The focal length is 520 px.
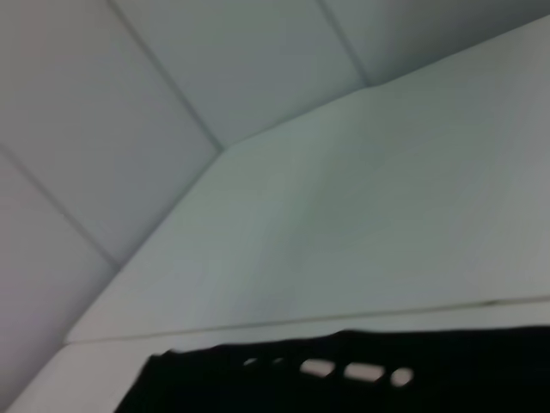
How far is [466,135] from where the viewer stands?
64.2 cm

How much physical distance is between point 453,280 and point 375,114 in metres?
0.487

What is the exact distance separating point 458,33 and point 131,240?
72.5 centimetres

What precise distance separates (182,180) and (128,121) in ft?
0.568

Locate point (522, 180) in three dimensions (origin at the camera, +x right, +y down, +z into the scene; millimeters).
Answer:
(234, -28, 507)

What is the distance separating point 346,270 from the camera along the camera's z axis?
55.1cm

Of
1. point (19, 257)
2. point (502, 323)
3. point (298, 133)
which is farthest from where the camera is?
point (298, 133)

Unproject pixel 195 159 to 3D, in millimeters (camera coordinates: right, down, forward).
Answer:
(-197, -116, 1212)

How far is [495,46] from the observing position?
32.49 inches

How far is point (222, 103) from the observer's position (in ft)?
3.865

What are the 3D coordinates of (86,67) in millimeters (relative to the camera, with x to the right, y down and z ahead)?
(-381, -279, 1034)

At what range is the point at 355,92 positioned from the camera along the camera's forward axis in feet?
3.441

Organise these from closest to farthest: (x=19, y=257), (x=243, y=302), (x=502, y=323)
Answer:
(x=502, y=323)
(x=243, y=302)
(x=19, y=257)

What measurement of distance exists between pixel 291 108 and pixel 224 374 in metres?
0.724

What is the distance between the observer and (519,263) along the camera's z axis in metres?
0.421

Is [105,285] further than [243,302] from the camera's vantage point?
Yes

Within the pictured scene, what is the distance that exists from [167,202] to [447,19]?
659mm

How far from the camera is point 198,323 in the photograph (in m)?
0.644

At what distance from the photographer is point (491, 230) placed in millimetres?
474

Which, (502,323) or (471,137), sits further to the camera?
(471,137)

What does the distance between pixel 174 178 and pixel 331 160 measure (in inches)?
18.07

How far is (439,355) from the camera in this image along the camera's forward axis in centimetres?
38.6

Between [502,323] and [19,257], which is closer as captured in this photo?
[502,323]
